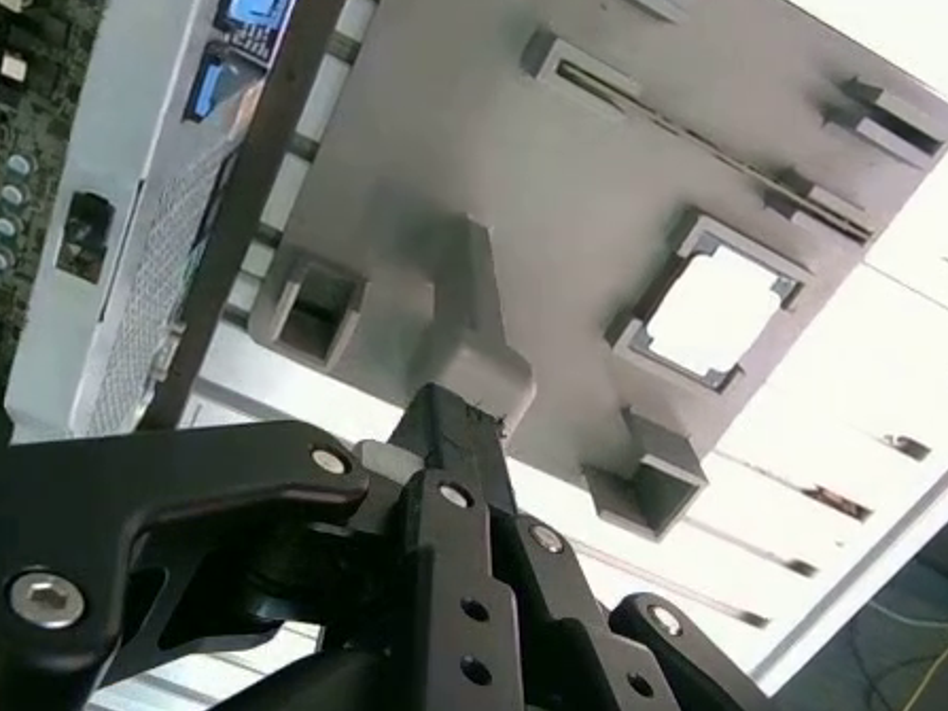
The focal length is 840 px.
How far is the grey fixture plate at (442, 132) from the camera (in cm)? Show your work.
Physical size ≈ 21.6 cm
Opposite edges: (343, 90), (824, 303)
Size in pixels = sqrt((824 - 343)^2 + (303 - 90)^2) = 526 px
Depth = focal length * physical size / size in pixels = 840 * 21.6 / 526 = 34.5 cm
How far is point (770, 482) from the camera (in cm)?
40.7
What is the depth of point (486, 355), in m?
0.23
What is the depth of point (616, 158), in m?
0.33
